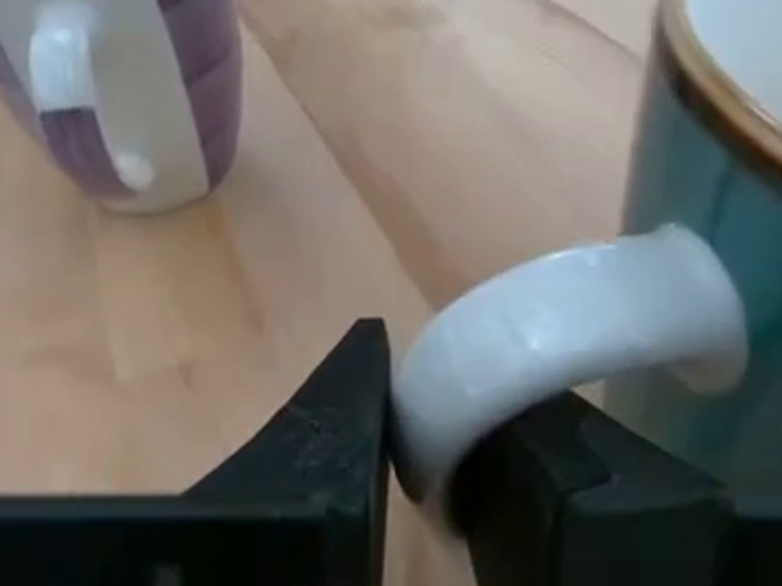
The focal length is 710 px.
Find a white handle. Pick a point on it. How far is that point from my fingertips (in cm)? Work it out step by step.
Where the fingertips would meet: pixel (423, 344), depth ≈ 10.9 cm
White handle: pixel (614, 307), depth ≈ 7.8 cm
Ahead = object depth − fingertip depth = 7.8 − 10.9 = -3.1 cm
Right of the fingertips ≈ 1.8 cm
Down from the fingertips ≈ -0.9 cm
Straight-line distance = √(ahead² + right² + down²) = √((-3.1)² + 1.8² + (-0.9)²) = 3.7 cm
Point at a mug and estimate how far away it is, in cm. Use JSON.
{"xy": [86, 1], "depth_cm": 18.4}
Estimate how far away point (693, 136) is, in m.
0.079
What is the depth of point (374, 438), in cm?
6.9
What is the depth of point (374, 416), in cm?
7.3
